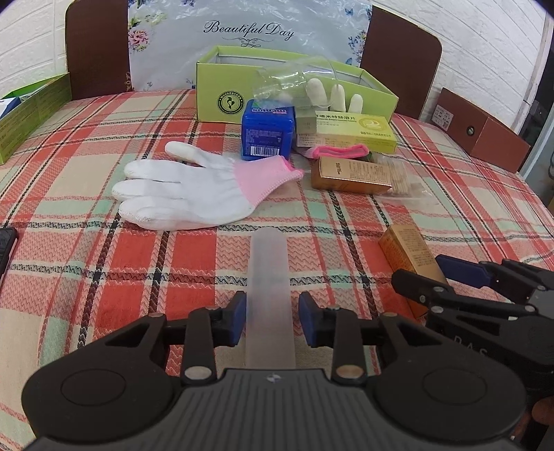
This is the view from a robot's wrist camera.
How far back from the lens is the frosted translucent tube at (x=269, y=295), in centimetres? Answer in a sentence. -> The frosted translucent tube at (x=269, y=295) appears at a camera distance of 14.9 cm.
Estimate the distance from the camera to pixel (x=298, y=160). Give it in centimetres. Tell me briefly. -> The camera is separated from pixel (x=298, y=160) by 28.7 cm.
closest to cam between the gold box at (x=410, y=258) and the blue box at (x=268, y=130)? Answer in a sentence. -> The nearer to the camera, of the gold box at (x=410, y=258) and the blue box at (x=268, y=130), is the gold box.
